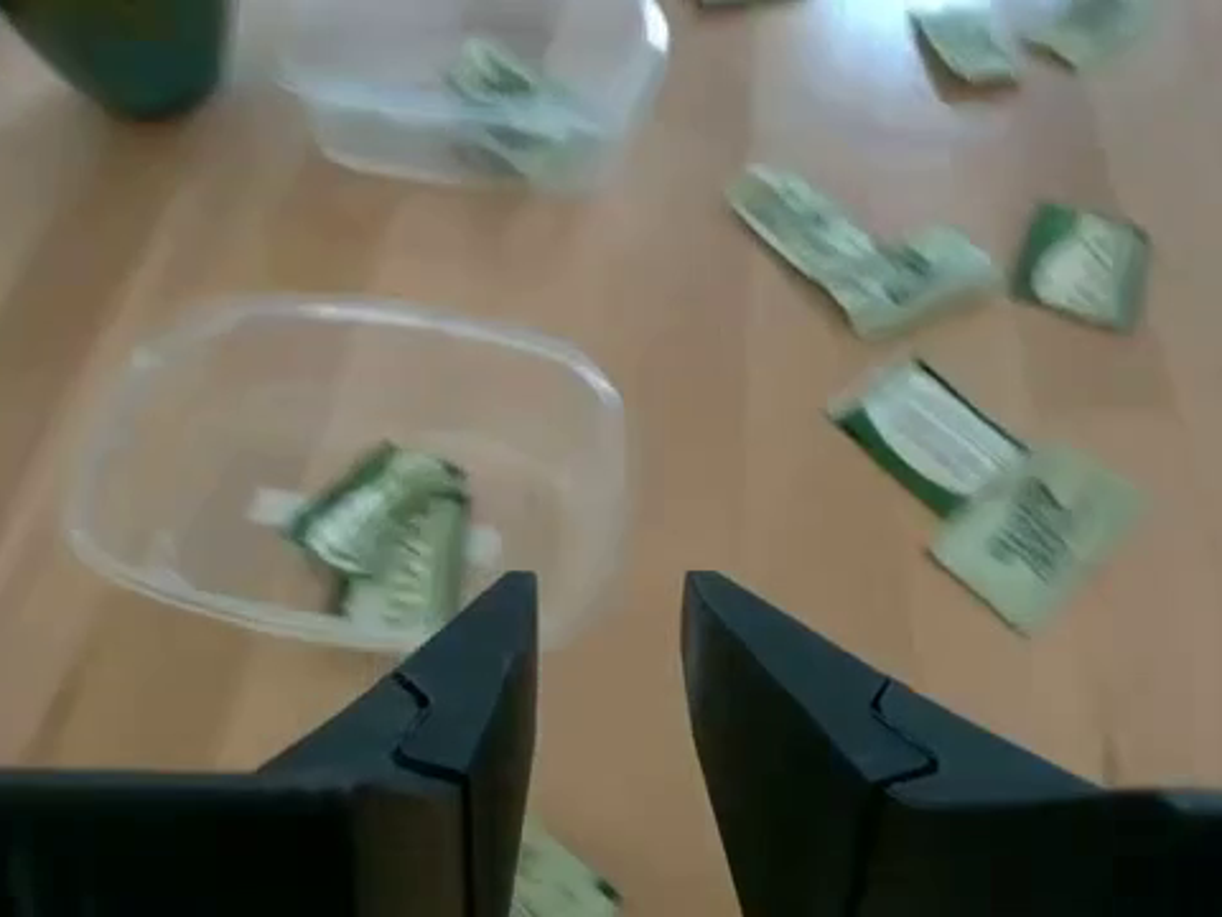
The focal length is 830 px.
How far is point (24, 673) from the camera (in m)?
0.239
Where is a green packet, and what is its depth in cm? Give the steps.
Position in the image: (922, 431)
Opposite edges: (864, 381), (984, 483)
Size in pixels = sqrt((984 - 864)**2 + (483 - 381)**2) = 157 px
Physical size ~ 5.0 cm
Distance from the camera = focal length * physical size / size in pixels = 830 * 5.0 / 157 = 26.4 cm
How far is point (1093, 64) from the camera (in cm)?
35.9
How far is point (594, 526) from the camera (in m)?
0.257
